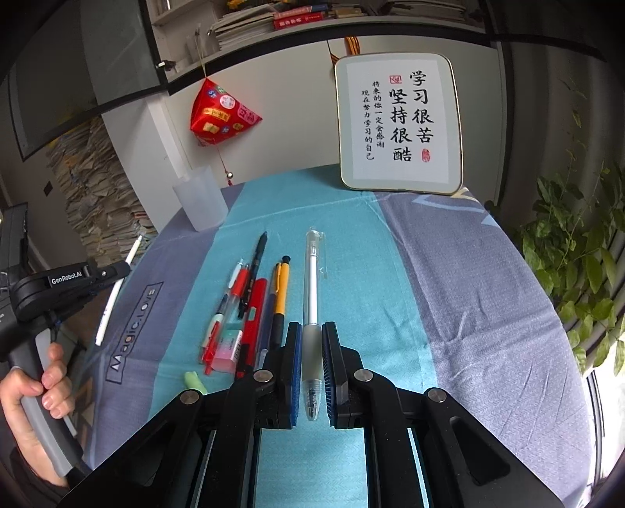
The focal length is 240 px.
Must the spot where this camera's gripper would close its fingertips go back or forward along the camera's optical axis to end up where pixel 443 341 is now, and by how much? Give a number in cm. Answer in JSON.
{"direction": "forward", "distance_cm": 3.3}

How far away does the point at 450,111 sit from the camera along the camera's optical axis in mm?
255

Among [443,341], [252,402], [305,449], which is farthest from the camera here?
[443,341]

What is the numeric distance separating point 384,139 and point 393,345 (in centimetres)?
29.5

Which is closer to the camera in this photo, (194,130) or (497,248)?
(497,248)

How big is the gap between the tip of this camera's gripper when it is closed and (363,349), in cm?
6.8

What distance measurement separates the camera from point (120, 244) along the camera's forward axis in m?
1.031

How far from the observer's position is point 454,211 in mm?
279

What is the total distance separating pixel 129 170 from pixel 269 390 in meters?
0.932

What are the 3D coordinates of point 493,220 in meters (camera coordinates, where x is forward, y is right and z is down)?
(0.245, 0.241, -0.060)

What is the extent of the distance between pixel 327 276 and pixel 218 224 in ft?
0.778

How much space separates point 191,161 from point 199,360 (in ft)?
2.351

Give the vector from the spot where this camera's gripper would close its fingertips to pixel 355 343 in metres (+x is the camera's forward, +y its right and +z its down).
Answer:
(0.054, 0.035, 0.024)

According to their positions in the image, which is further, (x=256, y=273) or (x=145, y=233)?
(x=145, y=233)

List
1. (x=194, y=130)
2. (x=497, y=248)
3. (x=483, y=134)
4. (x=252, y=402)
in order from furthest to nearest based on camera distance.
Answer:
(x=483, y=134) → (x=194, y=130) → (x=497, y=248) → (x=252, y=402)

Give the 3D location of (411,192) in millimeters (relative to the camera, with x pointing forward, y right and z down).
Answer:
(330, 152, -113)

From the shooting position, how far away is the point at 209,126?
475 millimetres

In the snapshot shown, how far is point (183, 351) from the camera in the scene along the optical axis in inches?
8.22

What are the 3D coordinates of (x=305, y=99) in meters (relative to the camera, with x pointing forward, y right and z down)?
(0.540, -0.013, -0.453)

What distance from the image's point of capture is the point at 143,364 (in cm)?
20.2

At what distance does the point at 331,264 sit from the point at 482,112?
716mm

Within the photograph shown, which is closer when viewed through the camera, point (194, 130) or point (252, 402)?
point (252, 402)

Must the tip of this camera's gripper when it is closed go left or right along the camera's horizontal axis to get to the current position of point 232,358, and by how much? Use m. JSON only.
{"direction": "left", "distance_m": 0.067}

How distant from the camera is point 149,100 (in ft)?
1.550

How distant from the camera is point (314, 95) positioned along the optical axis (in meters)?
0.532

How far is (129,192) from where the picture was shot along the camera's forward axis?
776 mm

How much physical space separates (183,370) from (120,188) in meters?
1.015
